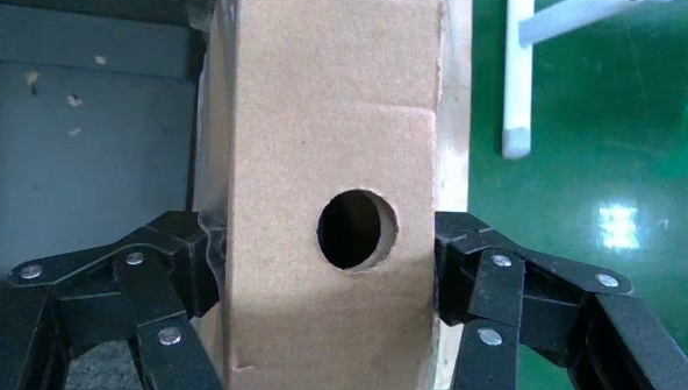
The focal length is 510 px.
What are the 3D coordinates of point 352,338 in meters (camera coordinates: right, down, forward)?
(0.002, 0.034, 0.123)

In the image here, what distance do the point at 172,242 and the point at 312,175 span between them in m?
0.037

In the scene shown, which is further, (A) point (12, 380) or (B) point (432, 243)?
(B) point (432, 243)

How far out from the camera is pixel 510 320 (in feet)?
0.320

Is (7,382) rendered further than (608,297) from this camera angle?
No

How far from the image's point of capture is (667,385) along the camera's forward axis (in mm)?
88

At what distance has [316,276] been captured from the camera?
0.119 m

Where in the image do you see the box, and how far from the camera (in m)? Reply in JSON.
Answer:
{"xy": [329, 123], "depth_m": 0.119}

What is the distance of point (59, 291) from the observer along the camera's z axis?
99 mm

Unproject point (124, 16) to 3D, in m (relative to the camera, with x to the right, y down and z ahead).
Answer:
(-0.172, -0.140, 0.376)

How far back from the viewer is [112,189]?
406mm

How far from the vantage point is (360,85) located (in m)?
0.121

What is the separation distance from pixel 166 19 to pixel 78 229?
7.35 inches

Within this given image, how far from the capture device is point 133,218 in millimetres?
413

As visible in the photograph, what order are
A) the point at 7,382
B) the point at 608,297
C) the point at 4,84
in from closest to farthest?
1. the point at 7,382
2. the point at 608,297
3. the point at 4,84

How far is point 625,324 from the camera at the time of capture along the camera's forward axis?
102mm

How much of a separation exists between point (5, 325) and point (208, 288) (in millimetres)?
50
